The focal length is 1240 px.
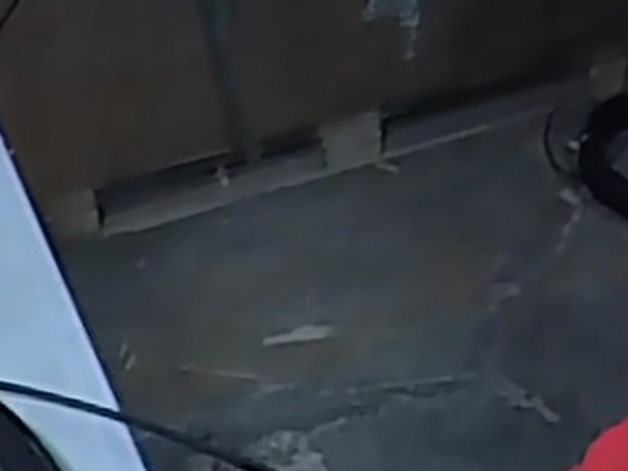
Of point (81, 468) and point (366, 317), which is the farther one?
point (366, 317)

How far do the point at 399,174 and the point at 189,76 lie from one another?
0.373 metres

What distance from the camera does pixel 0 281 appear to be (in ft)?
1.993

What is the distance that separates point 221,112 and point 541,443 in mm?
621

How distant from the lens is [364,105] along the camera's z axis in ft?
5.884

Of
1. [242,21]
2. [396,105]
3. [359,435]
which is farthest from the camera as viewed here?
[396,105]

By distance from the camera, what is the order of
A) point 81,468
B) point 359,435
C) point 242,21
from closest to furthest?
1. point 81,468
2. point 359,435
3. point 242,21

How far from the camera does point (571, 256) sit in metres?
1.667

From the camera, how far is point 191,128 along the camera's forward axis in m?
1.705

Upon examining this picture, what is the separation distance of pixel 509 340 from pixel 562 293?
11.5 cm

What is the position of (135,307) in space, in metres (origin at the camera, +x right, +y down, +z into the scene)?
(-0.228, 0.091, 1.585)

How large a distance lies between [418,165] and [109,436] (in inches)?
53.08

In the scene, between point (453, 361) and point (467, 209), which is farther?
point (467, 209)

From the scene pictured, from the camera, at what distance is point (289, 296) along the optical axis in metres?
1.629

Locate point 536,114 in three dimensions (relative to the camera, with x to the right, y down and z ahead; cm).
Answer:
(34.0, -18.5, 189.5)

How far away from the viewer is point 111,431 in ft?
1.726

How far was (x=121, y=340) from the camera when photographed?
60.61 inches

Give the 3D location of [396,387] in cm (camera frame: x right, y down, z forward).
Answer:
(9.8, 18.1, 149.4)

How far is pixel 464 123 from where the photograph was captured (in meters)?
1.861

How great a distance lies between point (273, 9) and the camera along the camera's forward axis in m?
1.620

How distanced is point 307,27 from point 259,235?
29.7 centimetres

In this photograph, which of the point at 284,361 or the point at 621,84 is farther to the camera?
the point at 621,84

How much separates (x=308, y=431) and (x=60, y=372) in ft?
3.012
